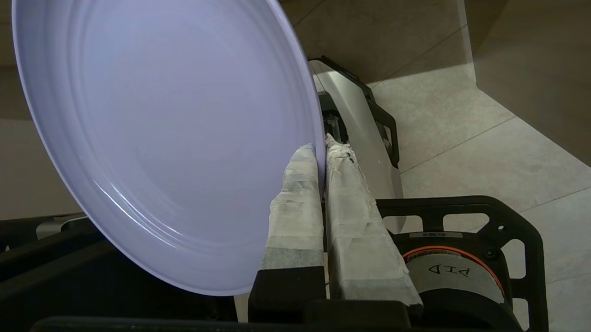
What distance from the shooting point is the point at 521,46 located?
517 millimetres

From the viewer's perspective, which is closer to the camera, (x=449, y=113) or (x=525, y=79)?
(x=525, y=79)

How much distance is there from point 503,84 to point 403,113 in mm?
406

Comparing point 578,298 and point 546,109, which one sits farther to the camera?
point 578,298

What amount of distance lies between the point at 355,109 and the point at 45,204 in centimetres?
103.0

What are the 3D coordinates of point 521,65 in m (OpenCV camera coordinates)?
(0.404, -0.182, 0.536)

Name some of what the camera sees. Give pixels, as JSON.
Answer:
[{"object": "lavender dish", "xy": [166, 139]}]

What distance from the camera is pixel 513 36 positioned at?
0.540m

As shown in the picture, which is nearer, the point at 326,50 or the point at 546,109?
the point at 546,109

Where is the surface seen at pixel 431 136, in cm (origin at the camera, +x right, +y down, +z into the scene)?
(47.5, -10.8, 105.6)

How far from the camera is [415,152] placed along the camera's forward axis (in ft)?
3.592

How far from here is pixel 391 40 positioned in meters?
0.973

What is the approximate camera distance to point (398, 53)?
0.983 m

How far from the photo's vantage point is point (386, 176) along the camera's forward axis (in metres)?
0.871

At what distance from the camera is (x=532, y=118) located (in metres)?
0.546

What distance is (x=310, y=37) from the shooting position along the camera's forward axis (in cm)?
104.1

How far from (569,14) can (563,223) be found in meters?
0.983

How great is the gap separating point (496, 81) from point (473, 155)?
390mm
